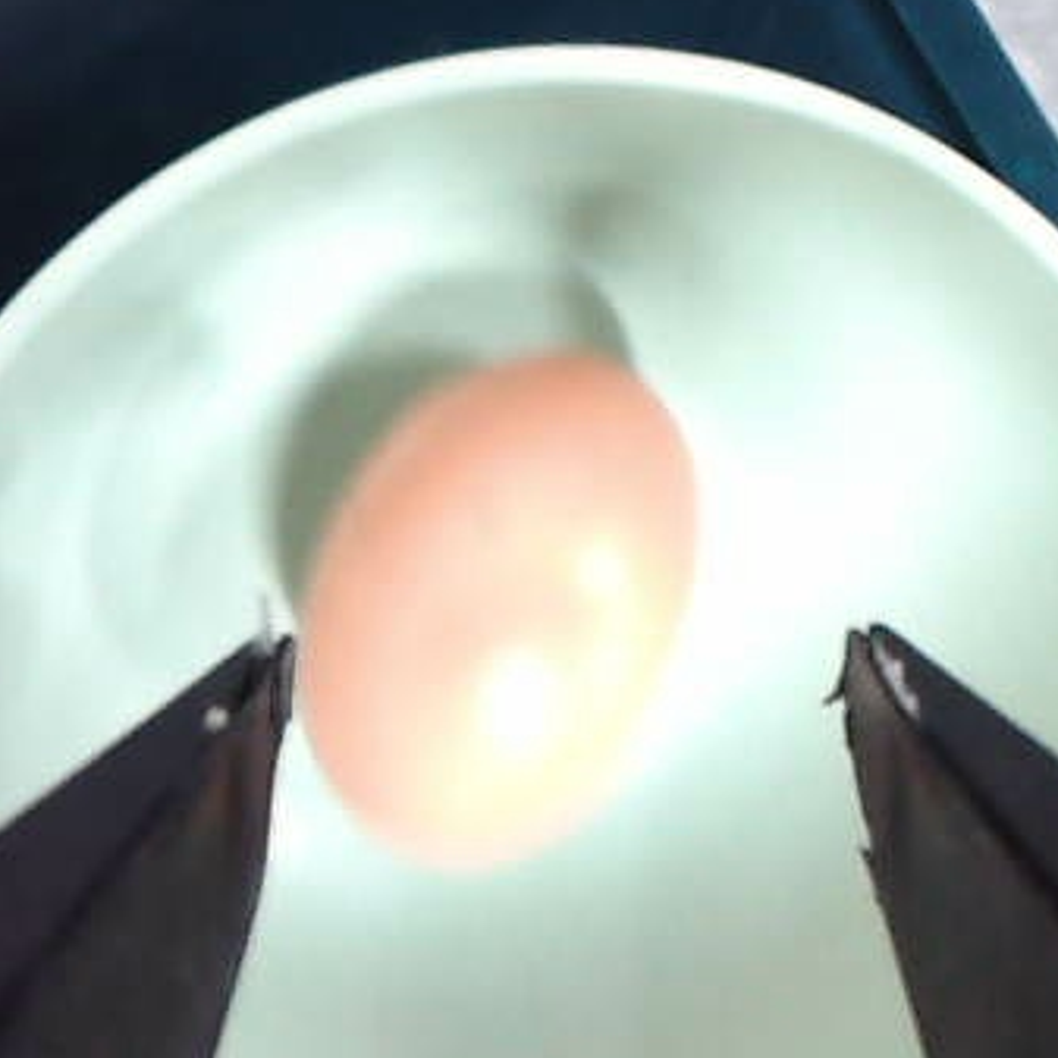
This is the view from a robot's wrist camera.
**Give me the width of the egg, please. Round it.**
0.04 metres

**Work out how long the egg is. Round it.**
0.06 metres

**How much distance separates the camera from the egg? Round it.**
0.16 metres

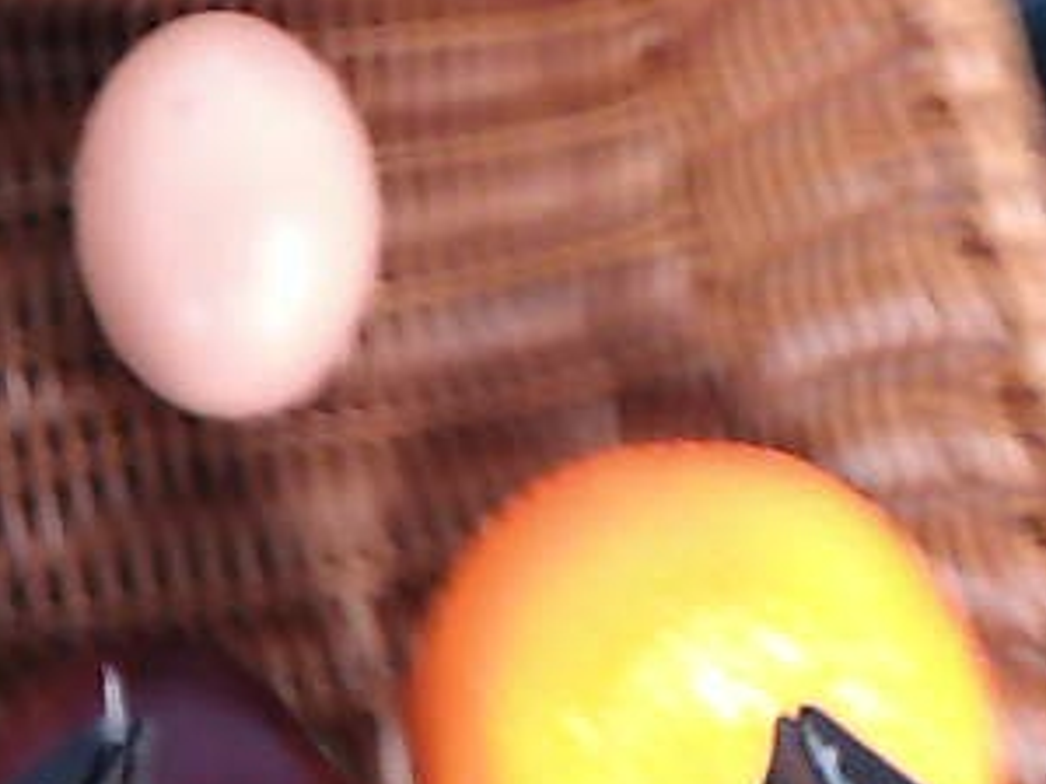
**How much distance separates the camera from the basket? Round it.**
0.27 metres

